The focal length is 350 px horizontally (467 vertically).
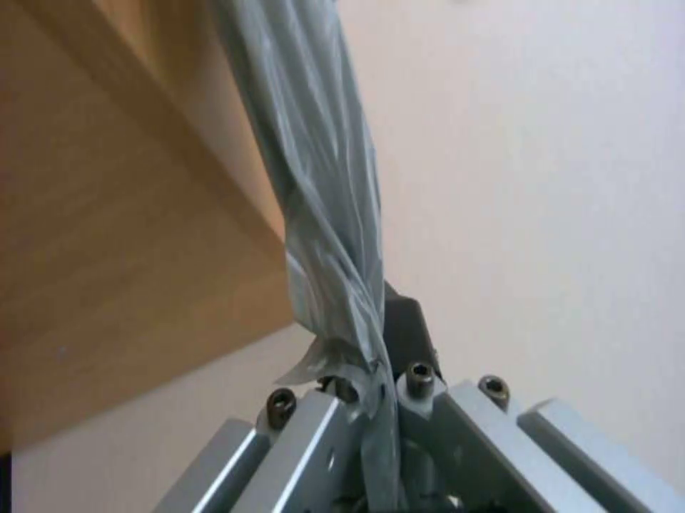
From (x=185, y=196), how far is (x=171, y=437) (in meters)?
0.281

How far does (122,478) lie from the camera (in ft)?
1.167

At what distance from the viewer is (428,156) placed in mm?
376

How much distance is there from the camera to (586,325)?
1.045 feet

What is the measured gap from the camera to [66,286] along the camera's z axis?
17.4 centimetres

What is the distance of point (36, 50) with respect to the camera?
3.44 inches

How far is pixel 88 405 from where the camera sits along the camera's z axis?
341mm

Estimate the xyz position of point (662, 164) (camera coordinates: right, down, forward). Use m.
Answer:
(0.314, -0.069, 0.337)

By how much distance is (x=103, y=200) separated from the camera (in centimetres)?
13.7

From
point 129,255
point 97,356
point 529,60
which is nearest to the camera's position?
point 129,255

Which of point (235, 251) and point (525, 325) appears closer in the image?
point (235, 251)

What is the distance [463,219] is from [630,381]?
7.11 inches

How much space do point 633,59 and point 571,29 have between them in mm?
65

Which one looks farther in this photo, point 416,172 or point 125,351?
point 416,172

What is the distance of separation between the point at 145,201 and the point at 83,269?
0.053m

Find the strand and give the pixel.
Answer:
(325, 186)

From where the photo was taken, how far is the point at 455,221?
14.05 inches

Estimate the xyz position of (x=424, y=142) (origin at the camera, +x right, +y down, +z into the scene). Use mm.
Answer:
(90, -96, 380)
